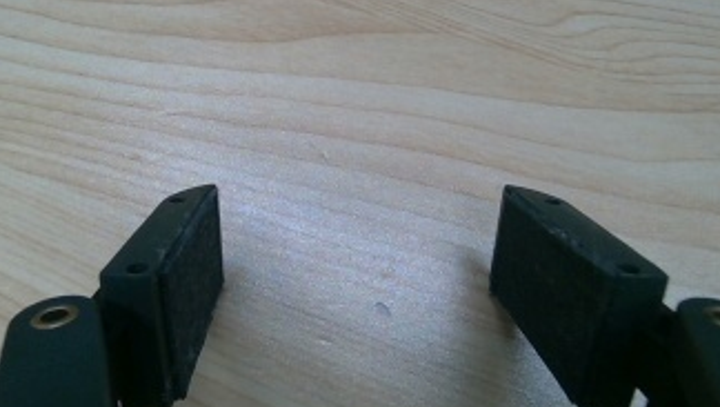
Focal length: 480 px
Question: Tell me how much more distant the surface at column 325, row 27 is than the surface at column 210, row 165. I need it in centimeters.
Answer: Roughly 2.6 centimetres.

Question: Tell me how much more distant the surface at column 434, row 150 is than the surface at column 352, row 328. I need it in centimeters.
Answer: Roughly 2.4 centimetres.

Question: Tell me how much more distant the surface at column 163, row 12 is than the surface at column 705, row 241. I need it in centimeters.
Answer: Roughly 2.5 centimetres.

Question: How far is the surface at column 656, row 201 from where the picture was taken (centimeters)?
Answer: Roughly 12.6 centimetres.

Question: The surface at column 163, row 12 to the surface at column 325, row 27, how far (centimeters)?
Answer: Roughly 5.1 centimetres.

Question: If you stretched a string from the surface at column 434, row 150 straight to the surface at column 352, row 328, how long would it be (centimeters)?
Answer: Roughly 5.2 centimetres.

